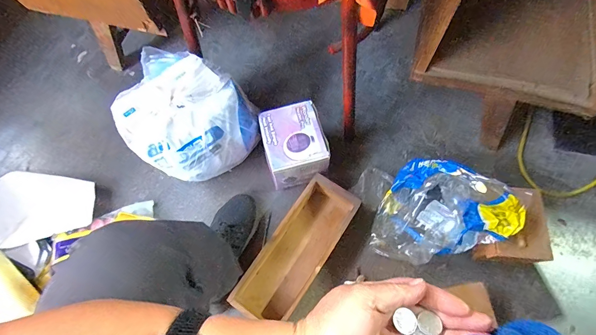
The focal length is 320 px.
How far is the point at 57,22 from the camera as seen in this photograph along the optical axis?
2.754ft

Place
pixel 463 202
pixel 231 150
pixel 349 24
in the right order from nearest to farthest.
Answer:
pixel 349 24 < pixel 463 202 < pixel 231 150

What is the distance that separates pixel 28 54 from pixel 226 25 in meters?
0.54

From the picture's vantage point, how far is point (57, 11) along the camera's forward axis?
0.81 metres

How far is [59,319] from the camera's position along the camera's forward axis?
206 millimetres

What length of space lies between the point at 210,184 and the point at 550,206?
77.7 centimetres

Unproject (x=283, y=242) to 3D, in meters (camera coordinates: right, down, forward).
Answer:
(-0.031, 0.163, 0.684)

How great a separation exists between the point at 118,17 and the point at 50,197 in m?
0.55

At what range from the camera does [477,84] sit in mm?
623

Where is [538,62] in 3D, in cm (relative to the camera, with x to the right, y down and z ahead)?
(47.2, -20.7, 62.1)

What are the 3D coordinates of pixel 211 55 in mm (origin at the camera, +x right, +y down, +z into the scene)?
(-241, -312, 878)

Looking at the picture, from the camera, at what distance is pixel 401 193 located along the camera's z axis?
26.43 inches

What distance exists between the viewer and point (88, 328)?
0.664 ft

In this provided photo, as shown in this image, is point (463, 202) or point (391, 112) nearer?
point (463, 202)

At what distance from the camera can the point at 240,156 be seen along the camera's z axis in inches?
28.10

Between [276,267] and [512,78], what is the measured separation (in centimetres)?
60.3

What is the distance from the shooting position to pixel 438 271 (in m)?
0.67

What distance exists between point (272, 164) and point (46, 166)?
1.986 feet

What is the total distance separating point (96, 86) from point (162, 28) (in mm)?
319

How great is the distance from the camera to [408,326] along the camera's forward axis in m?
0.25

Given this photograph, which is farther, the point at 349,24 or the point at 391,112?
the point at 391,112

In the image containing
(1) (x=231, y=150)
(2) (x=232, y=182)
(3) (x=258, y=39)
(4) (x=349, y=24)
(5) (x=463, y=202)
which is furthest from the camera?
(3) (x=258, y=39)

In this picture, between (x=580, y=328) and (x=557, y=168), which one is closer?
(x=580, y=328)
